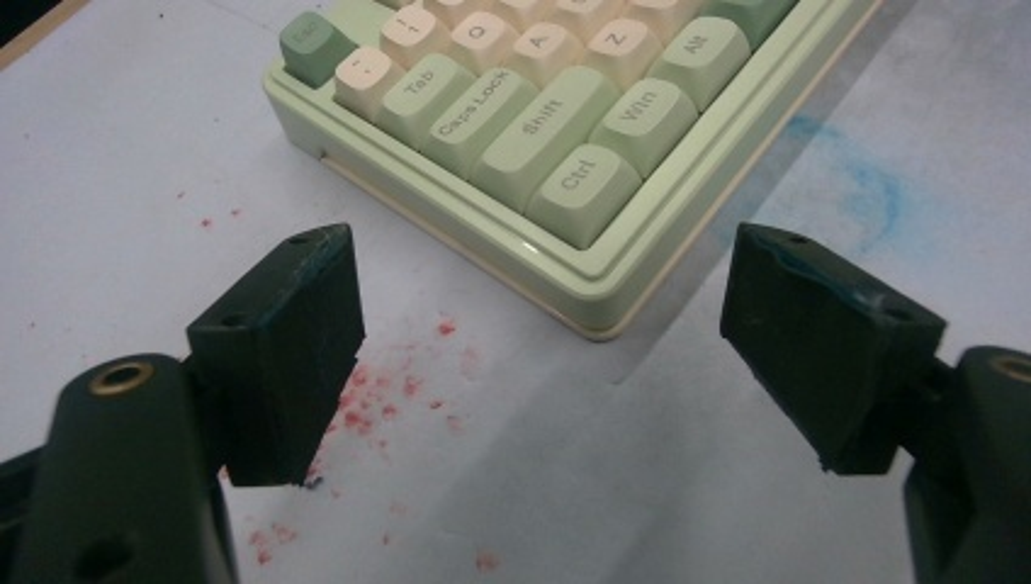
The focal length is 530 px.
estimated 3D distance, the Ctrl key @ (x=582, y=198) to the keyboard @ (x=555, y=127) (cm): 2
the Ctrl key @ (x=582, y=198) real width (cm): 2
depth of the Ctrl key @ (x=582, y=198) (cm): 12
